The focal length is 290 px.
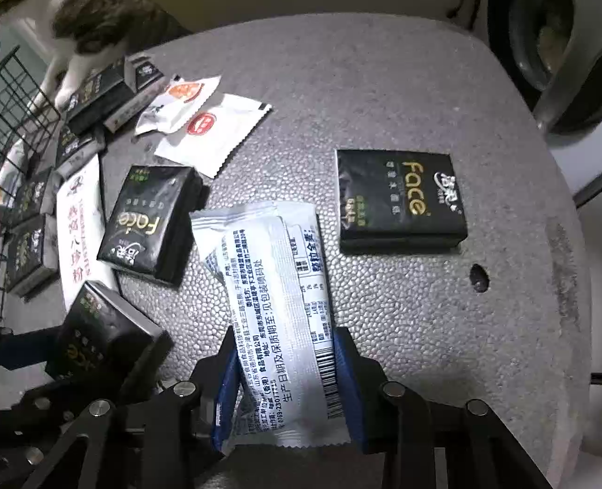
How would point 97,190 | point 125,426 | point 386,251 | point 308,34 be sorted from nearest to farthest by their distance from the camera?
point 125,426
point 386,251
point 97,190
point 308,34

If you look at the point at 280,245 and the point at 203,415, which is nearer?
the point at 203,415

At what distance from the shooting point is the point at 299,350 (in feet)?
0.351

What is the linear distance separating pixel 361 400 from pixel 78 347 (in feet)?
0.457

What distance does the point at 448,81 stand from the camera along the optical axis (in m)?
0.178

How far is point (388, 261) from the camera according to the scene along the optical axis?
0.139 m

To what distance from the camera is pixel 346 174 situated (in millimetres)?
134

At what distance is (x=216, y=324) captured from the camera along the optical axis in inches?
5.38

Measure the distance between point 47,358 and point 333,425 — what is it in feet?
0.514

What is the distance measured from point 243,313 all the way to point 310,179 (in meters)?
0.085

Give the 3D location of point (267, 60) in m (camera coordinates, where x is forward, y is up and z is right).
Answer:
(0.202, 0.153, -0.025)

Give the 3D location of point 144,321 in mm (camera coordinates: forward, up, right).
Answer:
(129, -39, -80)

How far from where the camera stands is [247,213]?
0.134 meters

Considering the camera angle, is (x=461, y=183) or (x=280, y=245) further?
(x=461, y=183)

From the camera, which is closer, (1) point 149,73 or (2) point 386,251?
(2) point 386,251

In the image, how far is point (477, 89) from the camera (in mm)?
174

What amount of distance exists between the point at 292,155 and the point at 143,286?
116 millimetres

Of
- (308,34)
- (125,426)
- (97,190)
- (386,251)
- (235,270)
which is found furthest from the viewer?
(308,34)

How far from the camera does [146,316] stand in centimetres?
14.1

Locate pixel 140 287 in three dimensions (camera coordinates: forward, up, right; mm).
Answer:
(148, -24, -93)

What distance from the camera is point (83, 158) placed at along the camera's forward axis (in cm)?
17.8

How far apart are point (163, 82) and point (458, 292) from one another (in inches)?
10.03

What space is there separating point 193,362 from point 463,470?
12.9 centimetres
